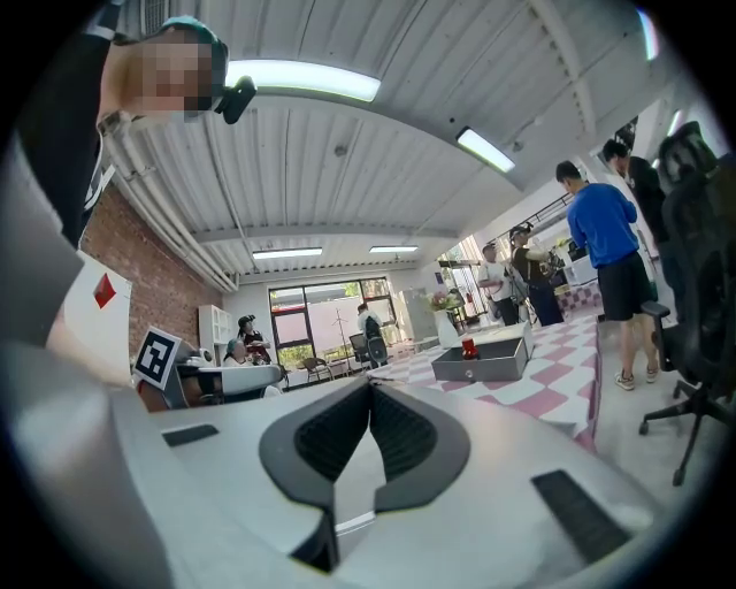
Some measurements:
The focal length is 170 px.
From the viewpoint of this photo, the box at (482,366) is 0.35 metres away.
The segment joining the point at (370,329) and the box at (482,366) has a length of 3.05 metres.
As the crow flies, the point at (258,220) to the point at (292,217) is 0.55 metres.
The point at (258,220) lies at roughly 2.36 metres from the camera.
